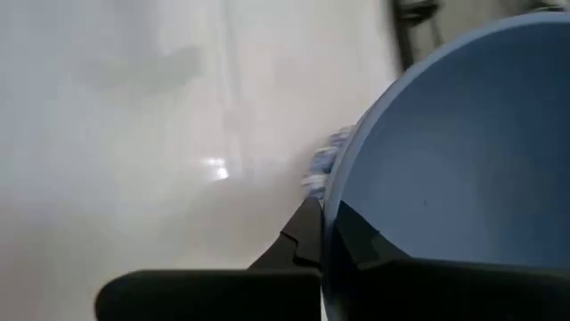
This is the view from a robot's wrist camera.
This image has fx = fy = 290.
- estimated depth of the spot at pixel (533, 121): 129 mm
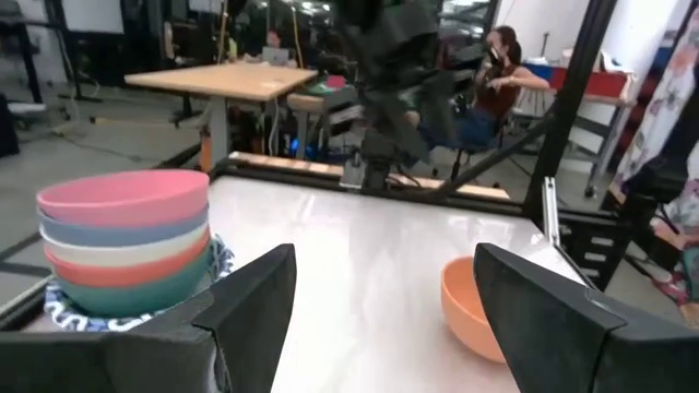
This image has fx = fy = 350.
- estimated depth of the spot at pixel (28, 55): 3441 mm
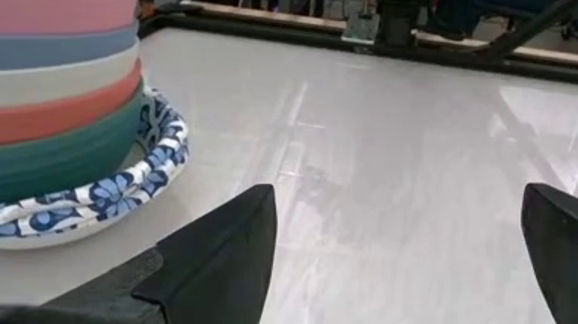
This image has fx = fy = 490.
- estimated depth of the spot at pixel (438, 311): 311 mm
